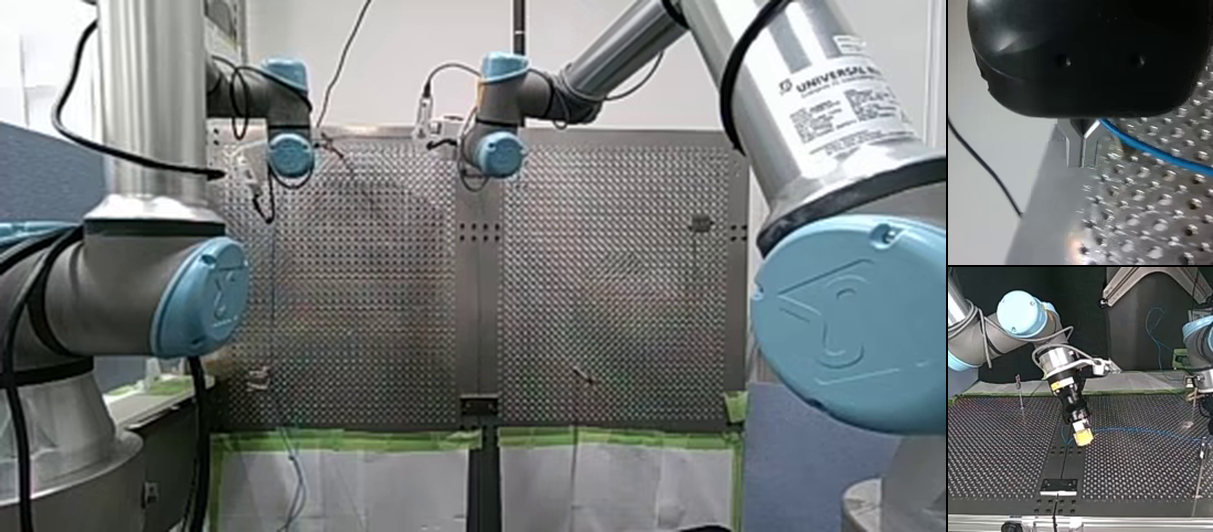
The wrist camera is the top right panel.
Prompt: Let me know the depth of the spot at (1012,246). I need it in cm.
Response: It's about 27.0cm away.

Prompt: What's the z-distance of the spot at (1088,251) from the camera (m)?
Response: Somewhere near 0.252m.

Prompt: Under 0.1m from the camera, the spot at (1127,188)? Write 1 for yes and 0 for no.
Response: 0

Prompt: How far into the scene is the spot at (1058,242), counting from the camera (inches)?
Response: It's 10.3in away.

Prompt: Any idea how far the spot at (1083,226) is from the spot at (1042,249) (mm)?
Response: Somewhere around 37mm.

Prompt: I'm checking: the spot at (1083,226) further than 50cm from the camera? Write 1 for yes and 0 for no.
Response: 0

